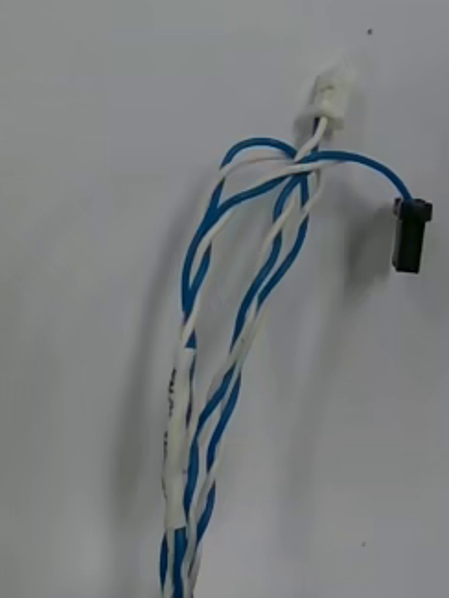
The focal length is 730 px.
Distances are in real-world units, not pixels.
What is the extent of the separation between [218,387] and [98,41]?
0.057m

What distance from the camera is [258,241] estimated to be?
0.116 meters

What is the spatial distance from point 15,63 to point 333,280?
60 mm

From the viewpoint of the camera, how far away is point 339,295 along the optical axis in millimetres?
119

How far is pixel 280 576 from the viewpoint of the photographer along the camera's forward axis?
12.8cm

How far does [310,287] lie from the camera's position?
11.8 cm

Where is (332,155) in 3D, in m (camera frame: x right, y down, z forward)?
(0.016, -0.022, 0.113)

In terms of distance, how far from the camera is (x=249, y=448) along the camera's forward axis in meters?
0.123

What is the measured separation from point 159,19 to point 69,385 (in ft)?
0.195

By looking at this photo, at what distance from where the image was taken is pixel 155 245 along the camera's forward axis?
0.379 feet

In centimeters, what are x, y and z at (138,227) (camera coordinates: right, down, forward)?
(-1.4, -1.1, 11.5)

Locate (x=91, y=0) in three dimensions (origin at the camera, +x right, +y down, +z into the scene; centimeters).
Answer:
(-2.0, -4.4, 10.7)

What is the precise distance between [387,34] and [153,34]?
35 millimetres

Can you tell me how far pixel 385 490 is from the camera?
12.6 cm

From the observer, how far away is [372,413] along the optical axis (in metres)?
0.123

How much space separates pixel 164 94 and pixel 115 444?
0.058 m

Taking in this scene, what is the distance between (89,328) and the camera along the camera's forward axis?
0.118 meters

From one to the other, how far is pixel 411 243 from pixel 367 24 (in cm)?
3.3
